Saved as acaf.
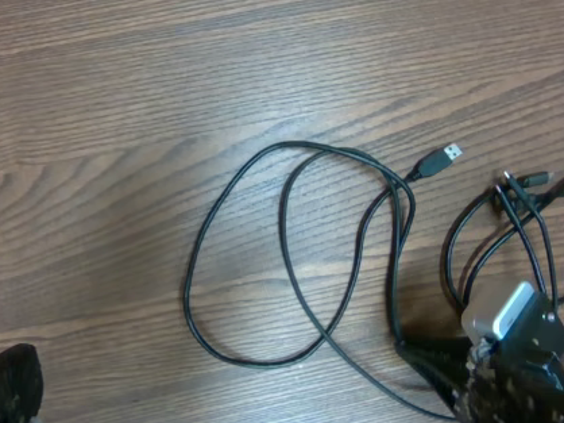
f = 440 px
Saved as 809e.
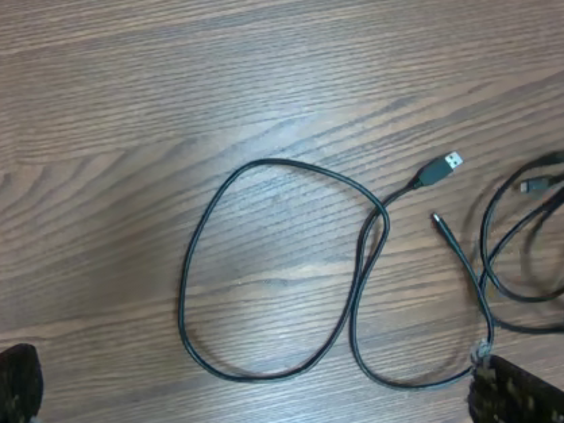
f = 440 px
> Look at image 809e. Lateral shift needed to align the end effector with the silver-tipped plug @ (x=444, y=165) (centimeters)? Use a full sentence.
The lateral offset of the silver-tipped plug @ (x=444, y=165) from the gripper fingertips is 15.0 centimeters to the right.
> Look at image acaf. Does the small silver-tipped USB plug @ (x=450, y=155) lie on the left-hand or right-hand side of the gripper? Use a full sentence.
To grasp the small silver-tipped USB plug @ (x=450, y=155), the jaws have to slide right.
